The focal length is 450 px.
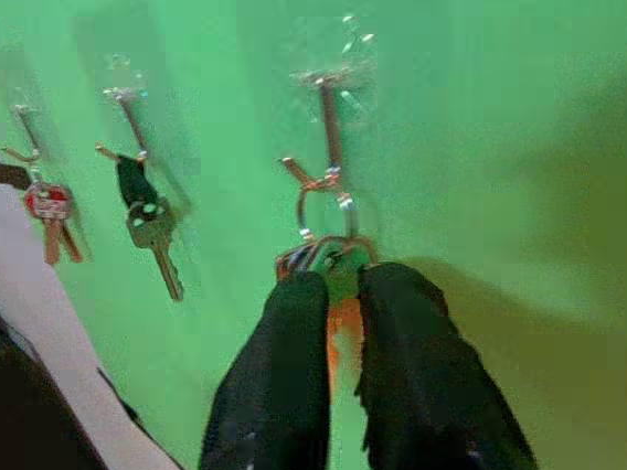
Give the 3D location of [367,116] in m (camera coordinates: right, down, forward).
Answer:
(0.011, -0.025, 0.094)

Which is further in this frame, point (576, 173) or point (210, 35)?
point (210, 35)

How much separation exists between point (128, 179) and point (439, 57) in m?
0.11

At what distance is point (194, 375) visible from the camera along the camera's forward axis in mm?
234

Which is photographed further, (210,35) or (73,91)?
(73,91)

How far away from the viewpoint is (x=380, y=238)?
0.350 ft

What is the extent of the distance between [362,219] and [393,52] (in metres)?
0.04

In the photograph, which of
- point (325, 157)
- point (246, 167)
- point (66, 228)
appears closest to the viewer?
point (325, 157)

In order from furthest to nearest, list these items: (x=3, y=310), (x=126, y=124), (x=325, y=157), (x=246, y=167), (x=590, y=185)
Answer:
(x=3, y=310) → (x=126, y=124) → (x=246, y=167) → (x=325, y=157) → (x=590, y=185)

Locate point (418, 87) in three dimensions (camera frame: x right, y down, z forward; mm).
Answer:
(20, -28, 84)

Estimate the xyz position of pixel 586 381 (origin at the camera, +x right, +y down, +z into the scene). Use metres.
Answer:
(0.053, 0.029, 0.088)

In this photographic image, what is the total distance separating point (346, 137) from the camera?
100 millimetres

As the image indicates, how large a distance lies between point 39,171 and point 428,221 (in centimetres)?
21.9

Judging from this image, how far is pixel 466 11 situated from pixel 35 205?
22.2 centimetres

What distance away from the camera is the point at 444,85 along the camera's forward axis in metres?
0.08

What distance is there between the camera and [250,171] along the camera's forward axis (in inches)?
4.98

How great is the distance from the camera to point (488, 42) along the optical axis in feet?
0.24

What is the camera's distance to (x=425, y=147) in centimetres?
8.9

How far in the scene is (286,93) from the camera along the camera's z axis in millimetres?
106

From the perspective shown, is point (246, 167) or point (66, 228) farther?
point (66, 228)

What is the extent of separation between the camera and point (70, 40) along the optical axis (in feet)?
0.51

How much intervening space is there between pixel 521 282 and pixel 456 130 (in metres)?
0.03

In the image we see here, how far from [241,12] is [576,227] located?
3.31 inches
